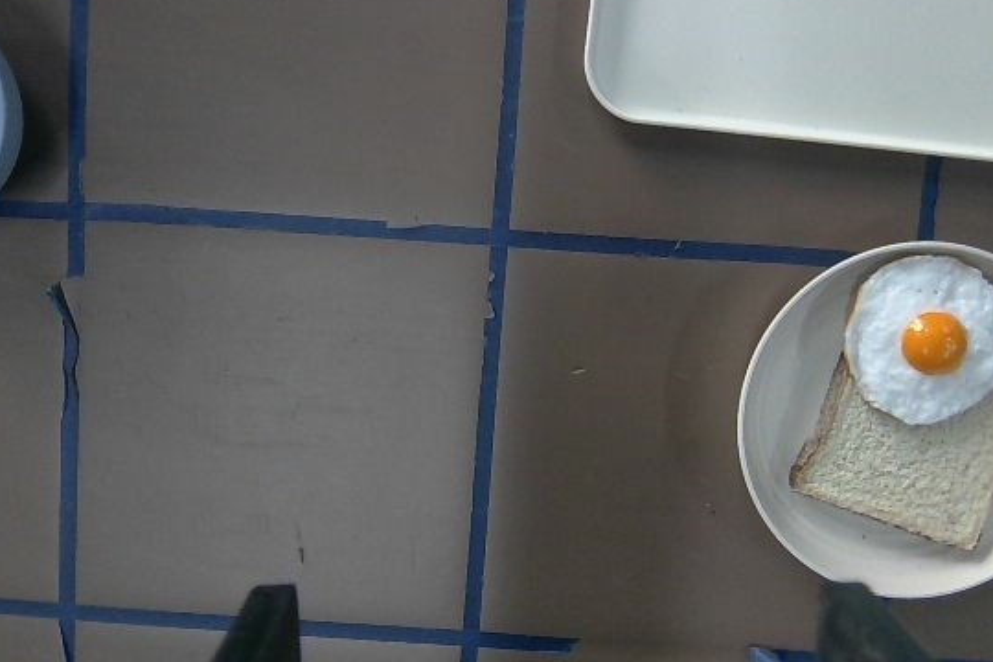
1. Would the plate at <844, 545> need to move right or left in this photo to end up aligned with the gripper?
left
2. jaws right of the fried egg? True or false?
false
3. Express, in the camera's frame, the shift needed to bring the plate at <844, 545> to the location of the bread at <918, 479>: left/right, up/down, forward/back. Measure in centimeters. A rough figure will do. Positive means right and down and forward.
[+4, -4, -1]
4. Up or down: where is the fried egg in the image relative to the bread?
up
